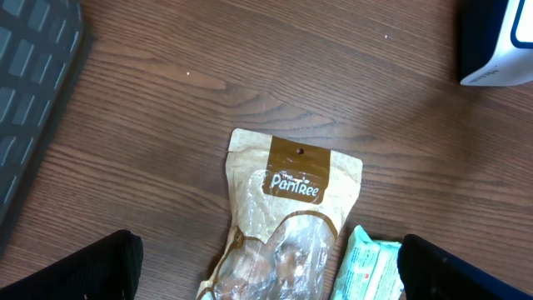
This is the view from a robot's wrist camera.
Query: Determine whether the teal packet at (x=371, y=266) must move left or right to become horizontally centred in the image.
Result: left
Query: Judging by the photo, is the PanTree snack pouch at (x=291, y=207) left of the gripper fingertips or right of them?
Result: right
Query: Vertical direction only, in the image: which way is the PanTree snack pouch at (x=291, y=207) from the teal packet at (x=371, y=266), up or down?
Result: up
